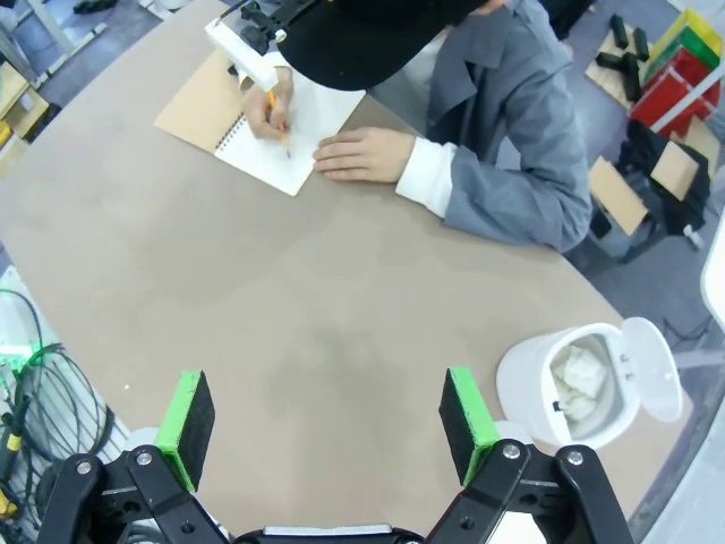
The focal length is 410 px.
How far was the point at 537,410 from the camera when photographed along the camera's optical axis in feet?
1.304

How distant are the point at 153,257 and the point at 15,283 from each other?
0.437 m

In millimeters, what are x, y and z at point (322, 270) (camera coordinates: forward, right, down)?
(535, -54, -14)

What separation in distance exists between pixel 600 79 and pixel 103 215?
7.245 ft

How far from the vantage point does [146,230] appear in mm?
535

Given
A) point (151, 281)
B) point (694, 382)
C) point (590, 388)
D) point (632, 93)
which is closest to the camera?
point (590, 388)

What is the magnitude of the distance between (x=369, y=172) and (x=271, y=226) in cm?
15.0

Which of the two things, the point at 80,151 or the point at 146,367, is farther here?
the point at 80,151

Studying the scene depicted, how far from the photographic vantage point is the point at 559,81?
44.3 centimetres

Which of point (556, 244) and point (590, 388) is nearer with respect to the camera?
point (590, 388)

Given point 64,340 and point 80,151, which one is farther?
point 80,151

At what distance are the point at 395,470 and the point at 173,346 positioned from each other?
1.090 ft

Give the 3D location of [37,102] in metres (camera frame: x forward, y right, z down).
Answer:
(1.333, -1.504, -0.824)

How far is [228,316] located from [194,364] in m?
0.079

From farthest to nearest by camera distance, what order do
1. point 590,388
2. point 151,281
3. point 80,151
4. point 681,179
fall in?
point 681,179, point 80,151, point 151,281, point 590,388

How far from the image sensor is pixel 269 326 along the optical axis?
517 millimetres

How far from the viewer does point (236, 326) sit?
1.687 feet

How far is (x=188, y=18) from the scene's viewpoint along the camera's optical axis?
625 millimetres

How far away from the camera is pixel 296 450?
19.12 inches

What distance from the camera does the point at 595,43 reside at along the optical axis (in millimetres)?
1790

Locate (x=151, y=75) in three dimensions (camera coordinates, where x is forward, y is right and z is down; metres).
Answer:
(0.593, -0.374, -0.361)

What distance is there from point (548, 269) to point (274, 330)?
15.33 inches

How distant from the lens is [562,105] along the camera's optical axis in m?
0.457
